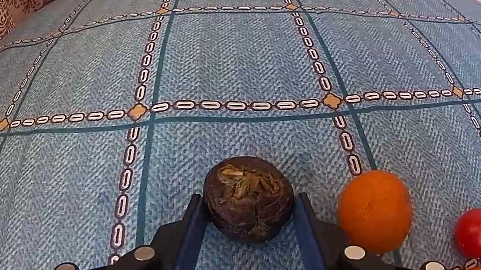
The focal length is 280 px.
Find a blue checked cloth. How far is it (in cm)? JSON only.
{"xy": [92, 125], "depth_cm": 15.9}
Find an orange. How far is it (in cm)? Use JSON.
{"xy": [375, 211], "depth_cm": 10.3}
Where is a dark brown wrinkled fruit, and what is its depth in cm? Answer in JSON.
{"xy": [248, 195], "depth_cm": 11.0}
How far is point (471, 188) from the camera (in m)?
0.134
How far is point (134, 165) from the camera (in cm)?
14.2
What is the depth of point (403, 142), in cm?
15.9
